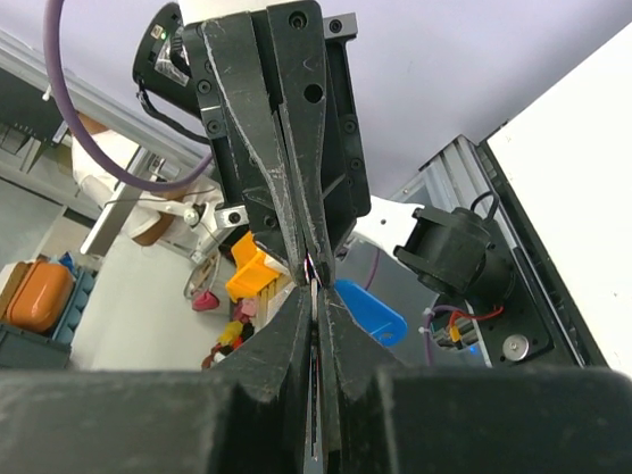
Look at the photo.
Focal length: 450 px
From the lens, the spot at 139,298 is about 261.3cm away.
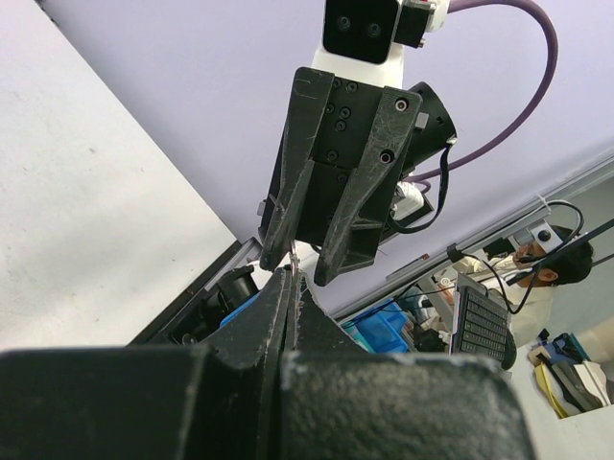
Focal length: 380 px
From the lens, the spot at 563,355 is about 254.0cm away.
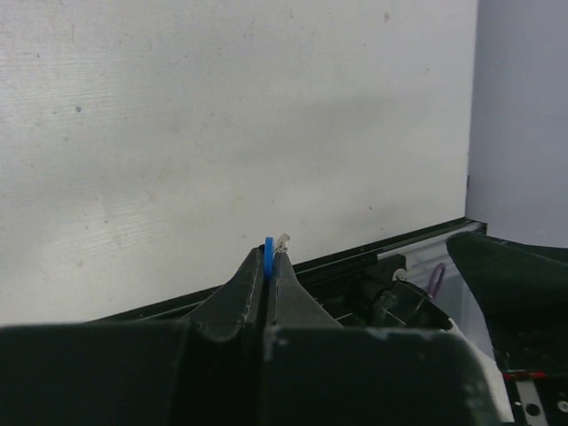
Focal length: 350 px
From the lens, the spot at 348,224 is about 51.5cm away.
